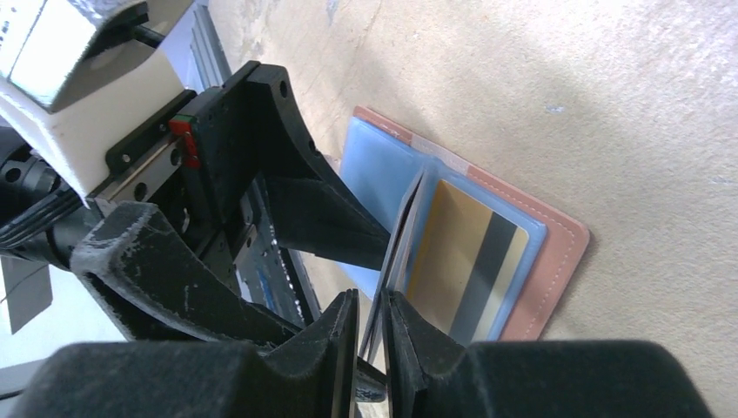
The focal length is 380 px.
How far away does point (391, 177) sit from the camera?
0.217m

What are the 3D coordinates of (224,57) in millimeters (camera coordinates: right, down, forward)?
(-202, -208, 504)

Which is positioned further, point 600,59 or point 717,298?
point 600,59

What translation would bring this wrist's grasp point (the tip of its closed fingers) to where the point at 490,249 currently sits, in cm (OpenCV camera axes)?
(5.4, -2.0, 2.3)

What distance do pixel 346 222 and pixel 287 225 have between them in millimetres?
34

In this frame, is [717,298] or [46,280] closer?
[717,298]

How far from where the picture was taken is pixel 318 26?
0.926 ft

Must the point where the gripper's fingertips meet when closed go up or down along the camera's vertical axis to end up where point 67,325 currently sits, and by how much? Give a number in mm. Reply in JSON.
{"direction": "down", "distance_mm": 643}

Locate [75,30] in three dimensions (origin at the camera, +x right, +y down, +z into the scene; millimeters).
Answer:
(-63, -38, 78)

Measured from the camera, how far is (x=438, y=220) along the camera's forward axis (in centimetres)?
19.3

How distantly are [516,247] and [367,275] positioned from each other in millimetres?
110

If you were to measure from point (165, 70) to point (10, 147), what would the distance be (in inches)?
2.98

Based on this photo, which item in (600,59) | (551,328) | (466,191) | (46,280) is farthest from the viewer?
(46,280)

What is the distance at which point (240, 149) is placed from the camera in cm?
16.4

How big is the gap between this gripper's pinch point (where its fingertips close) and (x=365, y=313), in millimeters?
114

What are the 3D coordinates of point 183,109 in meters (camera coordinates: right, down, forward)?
(-0.071, -0.038, 0.139)

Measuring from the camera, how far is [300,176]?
0.592ft

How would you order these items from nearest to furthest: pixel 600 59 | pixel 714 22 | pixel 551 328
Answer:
pixel 714 22
pixel 600 59
pixel 551 328

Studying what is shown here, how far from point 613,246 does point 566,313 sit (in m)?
0.033

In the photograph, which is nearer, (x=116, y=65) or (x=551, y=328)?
(x=116, y=65)

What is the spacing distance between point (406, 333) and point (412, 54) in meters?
0.159

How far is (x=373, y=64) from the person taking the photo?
0.230m

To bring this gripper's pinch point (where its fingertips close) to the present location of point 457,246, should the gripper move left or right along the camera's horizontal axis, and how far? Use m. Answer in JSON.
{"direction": "right", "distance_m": 0.042}

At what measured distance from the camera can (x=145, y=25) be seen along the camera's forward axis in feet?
0.362

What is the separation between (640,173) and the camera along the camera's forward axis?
0.120m

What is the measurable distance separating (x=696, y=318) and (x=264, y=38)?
390 millimetres

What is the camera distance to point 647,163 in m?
0.118
